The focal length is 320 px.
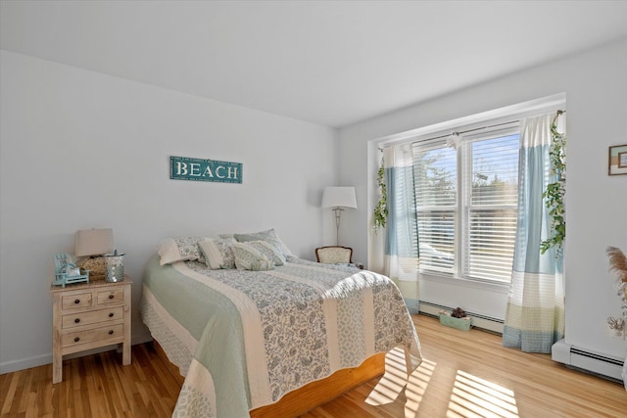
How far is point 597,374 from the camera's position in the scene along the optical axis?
2498mm

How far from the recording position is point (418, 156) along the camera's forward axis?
4.22 metres

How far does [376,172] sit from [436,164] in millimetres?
861

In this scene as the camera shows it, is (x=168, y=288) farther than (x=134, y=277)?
No

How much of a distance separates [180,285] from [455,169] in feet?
10.6

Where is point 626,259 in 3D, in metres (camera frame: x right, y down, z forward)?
(2.16, 0.35, 2.22)

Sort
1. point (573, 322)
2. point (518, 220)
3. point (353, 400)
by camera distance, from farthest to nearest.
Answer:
point (518, 220)
point (573, 322)
point (353, 400)

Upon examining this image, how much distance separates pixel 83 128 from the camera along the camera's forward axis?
2.92 m

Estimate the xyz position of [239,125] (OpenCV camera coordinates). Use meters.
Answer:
(-0.90, -1.01, 3.91)

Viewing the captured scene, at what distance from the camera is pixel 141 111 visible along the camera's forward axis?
127 inches

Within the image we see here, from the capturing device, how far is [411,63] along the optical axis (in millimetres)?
2789

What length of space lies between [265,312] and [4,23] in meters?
2.69

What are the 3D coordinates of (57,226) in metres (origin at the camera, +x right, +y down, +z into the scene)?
(-2.22, 0.15, 2.79)

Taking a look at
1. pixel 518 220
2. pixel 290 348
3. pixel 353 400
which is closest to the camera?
pixel 290 348

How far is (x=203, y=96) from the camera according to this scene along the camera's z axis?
3588 mm

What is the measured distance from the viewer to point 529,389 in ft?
7.62

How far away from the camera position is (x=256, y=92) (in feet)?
11.4

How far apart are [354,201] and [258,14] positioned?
2.73 metres

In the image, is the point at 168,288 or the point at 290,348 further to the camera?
the point at 168,288

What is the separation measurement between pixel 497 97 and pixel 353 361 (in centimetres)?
281

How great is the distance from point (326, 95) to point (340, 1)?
5.13 feet

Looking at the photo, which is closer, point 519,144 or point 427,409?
point 427,409

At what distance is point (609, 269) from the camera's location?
238 centimetres
